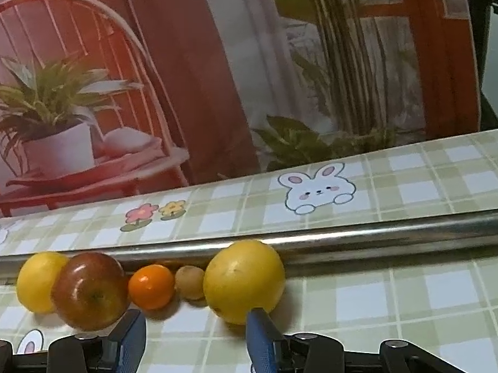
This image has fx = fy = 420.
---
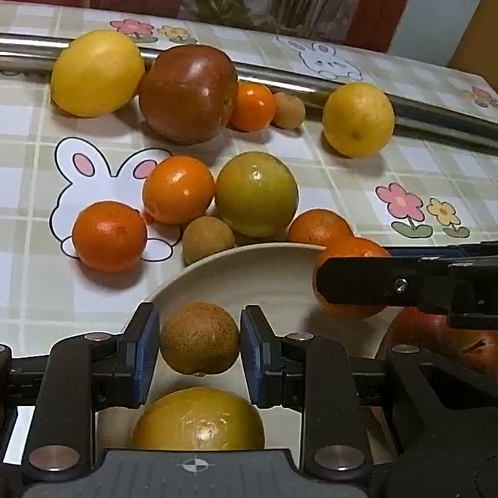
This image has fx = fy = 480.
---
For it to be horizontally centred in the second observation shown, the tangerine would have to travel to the right.
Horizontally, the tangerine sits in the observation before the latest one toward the left.
